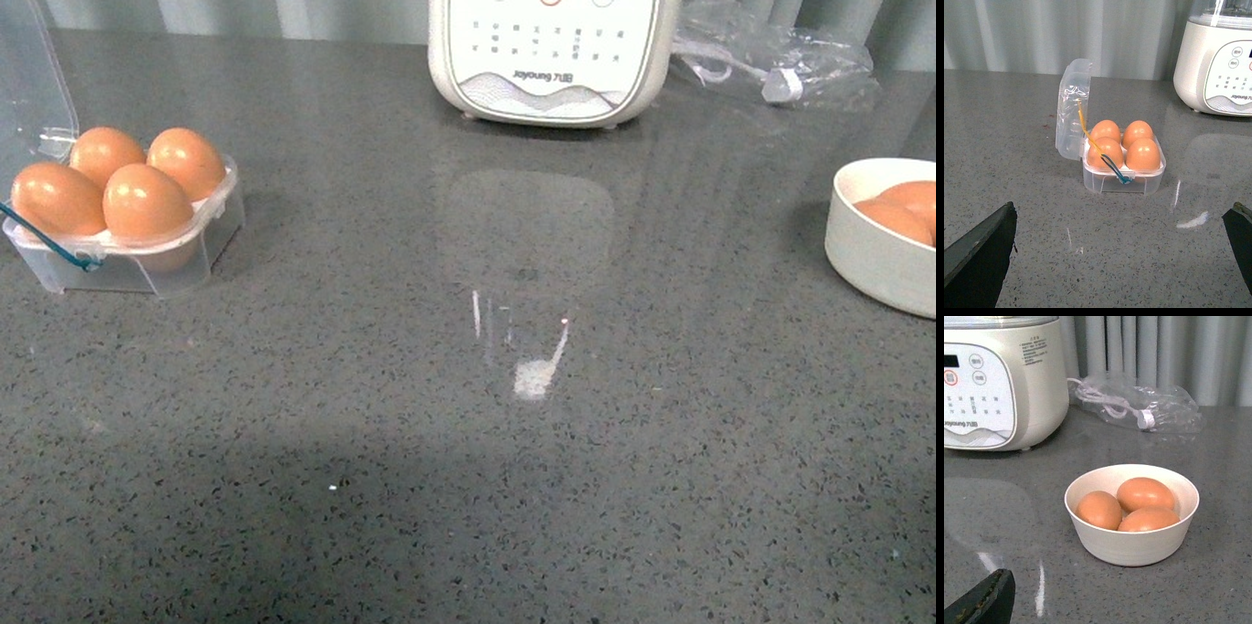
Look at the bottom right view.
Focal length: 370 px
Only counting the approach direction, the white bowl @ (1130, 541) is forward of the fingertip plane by 0.147 m.
